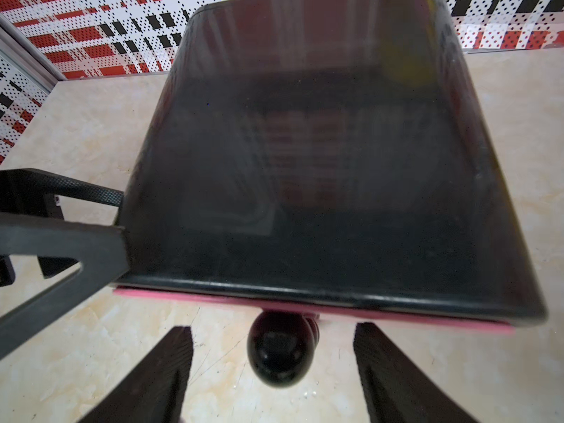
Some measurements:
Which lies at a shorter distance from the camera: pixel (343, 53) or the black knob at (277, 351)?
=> the black knob at (277, 351)
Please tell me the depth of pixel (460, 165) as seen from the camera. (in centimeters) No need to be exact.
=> 11 cm
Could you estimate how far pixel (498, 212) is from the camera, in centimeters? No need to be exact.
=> 10 cm
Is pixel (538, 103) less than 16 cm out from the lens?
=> nope
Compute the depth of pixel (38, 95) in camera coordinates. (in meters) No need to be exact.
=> 0.53 m
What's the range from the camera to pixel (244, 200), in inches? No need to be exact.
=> 4 in
